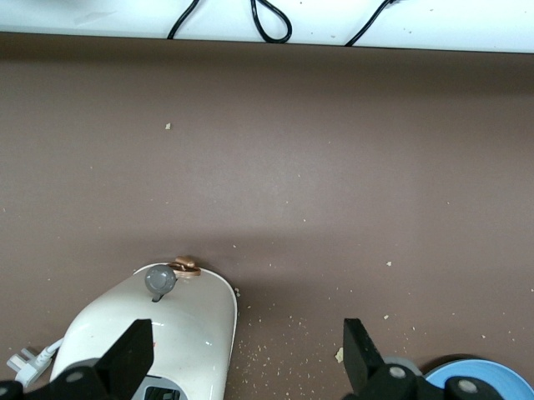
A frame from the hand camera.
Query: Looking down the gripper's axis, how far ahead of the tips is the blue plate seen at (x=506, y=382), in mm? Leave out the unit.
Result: 235
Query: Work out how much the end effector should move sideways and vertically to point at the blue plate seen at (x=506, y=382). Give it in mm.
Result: right by 316; down by 191
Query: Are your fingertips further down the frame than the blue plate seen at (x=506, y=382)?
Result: no
